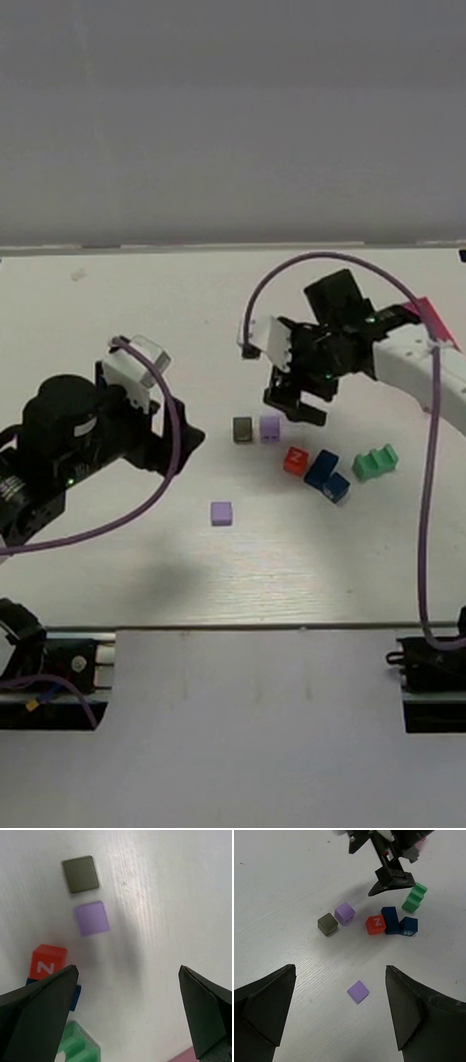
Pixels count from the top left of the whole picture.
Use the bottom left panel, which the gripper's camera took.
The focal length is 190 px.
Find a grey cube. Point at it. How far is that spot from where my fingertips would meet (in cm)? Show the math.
Where the fingertips would meet: at (127, 970), depth ≈ 14.9 cm
Grey cube: at (80, 874), depth ≈ 17.2 cm
Forward = object depth - fingertip depth = 17.2 - 14.9 = 2.3 cm
Right of the fingertips ≈ -4.5 cm
Down from the fingertips ≈ -8.5 cm
Straight-line distance = √(forward² + right² + down²) = √(2.3² + (-4.5)² + (-8.5)²) = 9.9 cm
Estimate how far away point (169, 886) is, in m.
0.220
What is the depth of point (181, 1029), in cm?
28.5
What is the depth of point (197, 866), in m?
0.219
